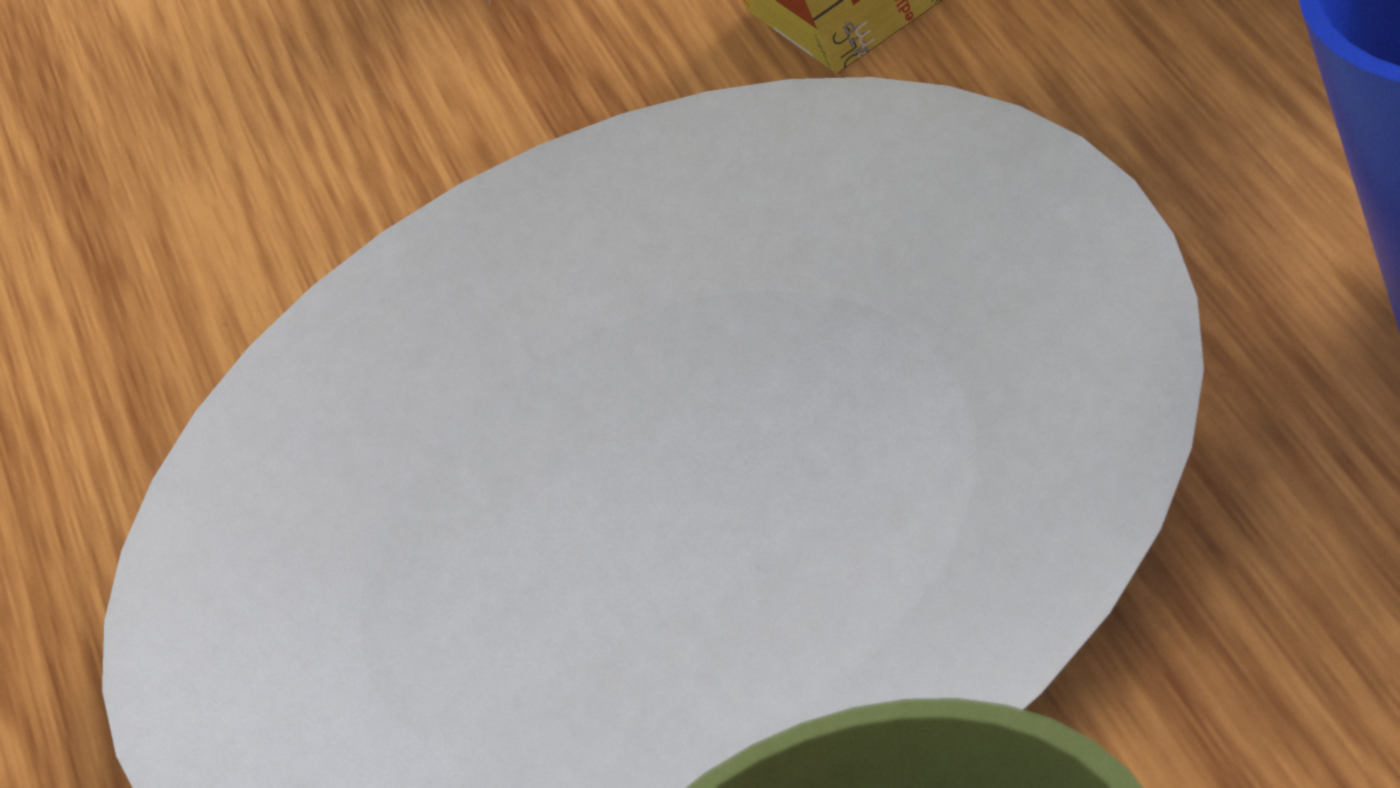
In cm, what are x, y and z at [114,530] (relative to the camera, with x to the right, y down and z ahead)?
(-11.8, 2.7, 67.2)

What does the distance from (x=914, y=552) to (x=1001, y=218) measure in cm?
7.5

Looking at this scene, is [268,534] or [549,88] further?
[549,88]

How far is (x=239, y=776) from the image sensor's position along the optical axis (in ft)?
1.920

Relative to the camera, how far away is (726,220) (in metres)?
0.656

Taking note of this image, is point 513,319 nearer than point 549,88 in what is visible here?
Yes

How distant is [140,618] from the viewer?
620mm

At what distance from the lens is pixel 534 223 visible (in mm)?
671

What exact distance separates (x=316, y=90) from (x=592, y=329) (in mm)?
137

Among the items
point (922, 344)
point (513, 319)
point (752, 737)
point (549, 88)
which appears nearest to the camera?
point (752, 737)

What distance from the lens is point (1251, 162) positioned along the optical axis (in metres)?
0.628

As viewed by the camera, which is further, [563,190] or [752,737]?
[563,190]

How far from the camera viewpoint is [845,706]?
1.821ft

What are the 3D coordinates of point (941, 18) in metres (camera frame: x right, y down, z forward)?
(0.050, -0.078, 0.696)

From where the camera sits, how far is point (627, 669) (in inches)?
23.03

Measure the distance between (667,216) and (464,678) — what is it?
113 mm

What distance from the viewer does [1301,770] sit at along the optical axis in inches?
20.52

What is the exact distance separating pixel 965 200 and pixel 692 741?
0.125m

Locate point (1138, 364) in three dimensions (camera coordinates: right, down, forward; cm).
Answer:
(7.6, -0.5, 57.6)

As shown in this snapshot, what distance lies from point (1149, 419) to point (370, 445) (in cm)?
16.4

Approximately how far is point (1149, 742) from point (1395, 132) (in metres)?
0.104

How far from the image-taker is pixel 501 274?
667 mm

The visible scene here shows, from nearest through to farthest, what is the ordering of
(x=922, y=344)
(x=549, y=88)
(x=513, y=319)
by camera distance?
(x=922, y=344) < (x=513, y=319) < (x=549, y=88)
